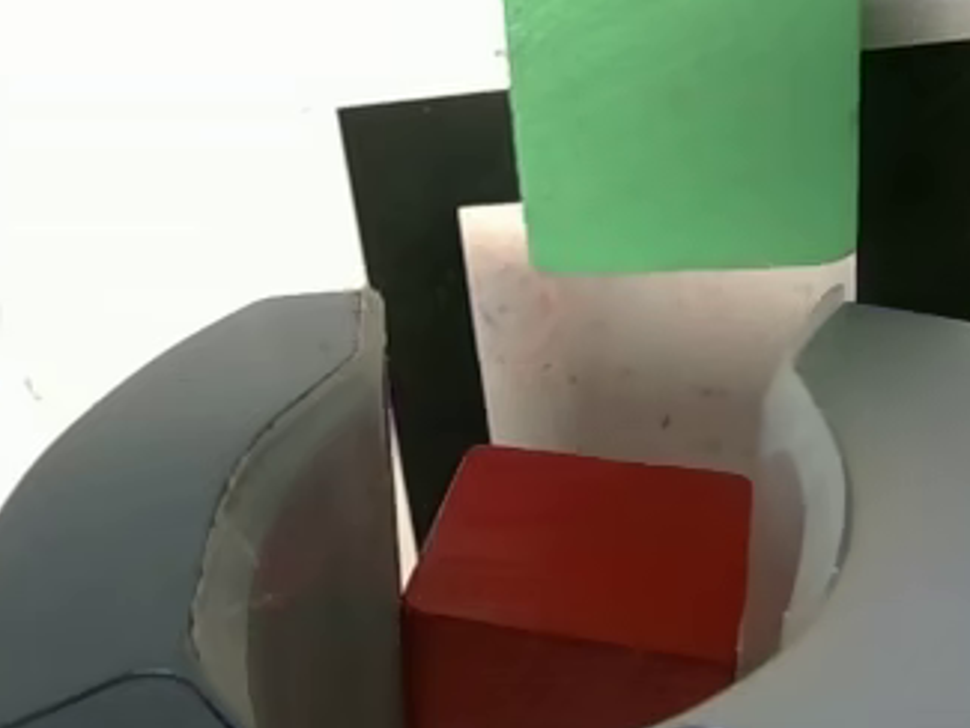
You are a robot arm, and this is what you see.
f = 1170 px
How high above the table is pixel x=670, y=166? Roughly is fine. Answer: Its height is 4 cm.
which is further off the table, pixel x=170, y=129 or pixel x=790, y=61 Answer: It's pixel x=790, y=61.
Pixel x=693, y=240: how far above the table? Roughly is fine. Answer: It's 4 cm up.
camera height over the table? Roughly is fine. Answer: It's 18 cm up.
